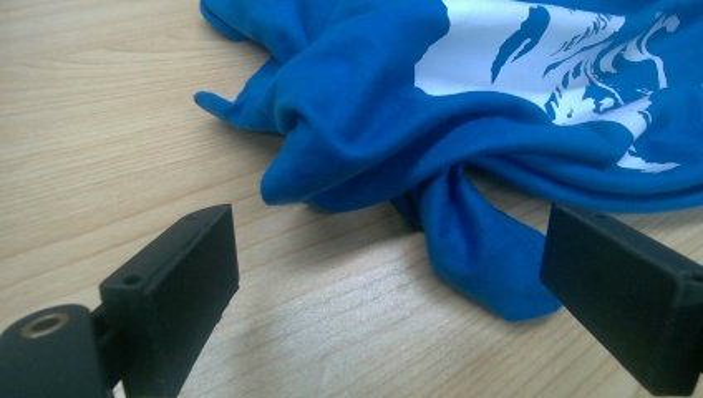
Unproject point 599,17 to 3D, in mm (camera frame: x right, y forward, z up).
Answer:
(109, 157, 80)

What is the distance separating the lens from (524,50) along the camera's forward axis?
145 mm

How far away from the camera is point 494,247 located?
12.0 centimetres

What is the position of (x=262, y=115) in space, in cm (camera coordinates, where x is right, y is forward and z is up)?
(-3.1, 12.6, 2.9)

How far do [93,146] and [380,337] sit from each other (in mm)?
137

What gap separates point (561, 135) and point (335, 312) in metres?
0.096

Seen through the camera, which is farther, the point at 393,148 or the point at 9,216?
the point at 9,216

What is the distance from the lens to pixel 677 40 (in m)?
0.209

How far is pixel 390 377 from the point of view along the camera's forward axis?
111 mm

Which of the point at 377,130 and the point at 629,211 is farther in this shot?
the point at 629,211

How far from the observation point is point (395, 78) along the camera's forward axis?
4.32 inches

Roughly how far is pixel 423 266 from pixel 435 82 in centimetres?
6.5

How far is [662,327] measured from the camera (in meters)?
0.062

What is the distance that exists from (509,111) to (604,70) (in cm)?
11.5

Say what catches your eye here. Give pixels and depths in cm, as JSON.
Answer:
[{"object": "t-shirt", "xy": [463, 156], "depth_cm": 11.4}]

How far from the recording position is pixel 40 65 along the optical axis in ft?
0.556

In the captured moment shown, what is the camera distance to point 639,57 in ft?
0.654
